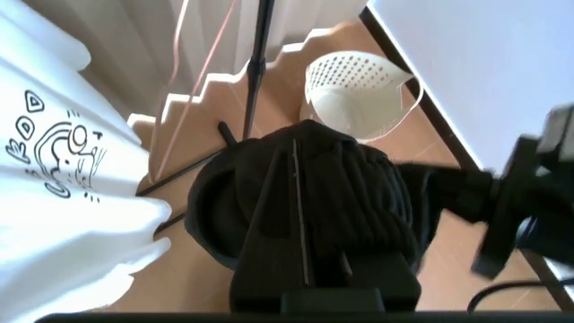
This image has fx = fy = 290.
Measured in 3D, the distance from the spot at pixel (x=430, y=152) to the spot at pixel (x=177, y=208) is 1.3m.
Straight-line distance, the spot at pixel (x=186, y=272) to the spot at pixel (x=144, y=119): 0.7m.
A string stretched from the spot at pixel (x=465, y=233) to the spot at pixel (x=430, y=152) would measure 0.4m.
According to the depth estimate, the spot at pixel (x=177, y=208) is 1.2m from the camera.
